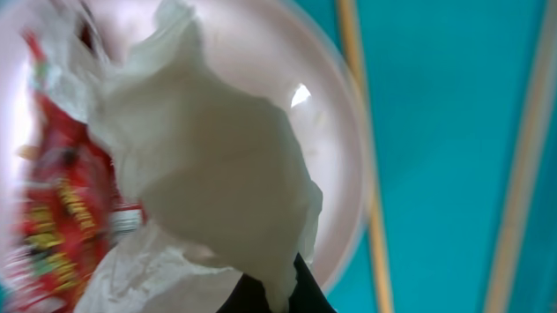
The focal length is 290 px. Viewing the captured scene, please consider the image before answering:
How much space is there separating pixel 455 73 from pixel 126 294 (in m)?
0.198

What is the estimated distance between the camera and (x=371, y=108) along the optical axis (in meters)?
0.143

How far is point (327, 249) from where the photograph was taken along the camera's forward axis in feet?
0.501

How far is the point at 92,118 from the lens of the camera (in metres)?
0.130

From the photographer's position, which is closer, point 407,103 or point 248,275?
point 248,275

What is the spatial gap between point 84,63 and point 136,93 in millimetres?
26

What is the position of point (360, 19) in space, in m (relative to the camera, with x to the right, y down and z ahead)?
(0.039, -0.065, 0.135)

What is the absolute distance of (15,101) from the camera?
5.13 inches

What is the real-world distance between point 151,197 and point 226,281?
0.190ft

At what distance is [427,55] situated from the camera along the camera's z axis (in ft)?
0.456

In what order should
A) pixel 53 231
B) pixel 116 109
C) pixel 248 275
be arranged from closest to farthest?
pixel 248 275
pixel 53 231
pixel 116 109

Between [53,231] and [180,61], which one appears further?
[180,61]

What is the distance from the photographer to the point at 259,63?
14.1cm

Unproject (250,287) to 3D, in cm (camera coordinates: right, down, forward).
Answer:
(-0.6, 3.0, 6.5)

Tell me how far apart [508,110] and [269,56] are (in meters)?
0.125

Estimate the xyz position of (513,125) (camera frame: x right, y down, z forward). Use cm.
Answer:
(12.2, -1.6, 14.7)

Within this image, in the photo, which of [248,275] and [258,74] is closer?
[248,275]

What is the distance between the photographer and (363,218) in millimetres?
153

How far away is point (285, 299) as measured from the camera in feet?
0.208

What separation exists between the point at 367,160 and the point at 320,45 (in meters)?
0.061

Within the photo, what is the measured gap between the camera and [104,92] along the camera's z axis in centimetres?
13.4

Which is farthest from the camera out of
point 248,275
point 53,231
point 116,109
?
point 116,109

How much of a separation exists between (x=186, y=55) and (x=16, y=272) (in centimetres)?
11.2
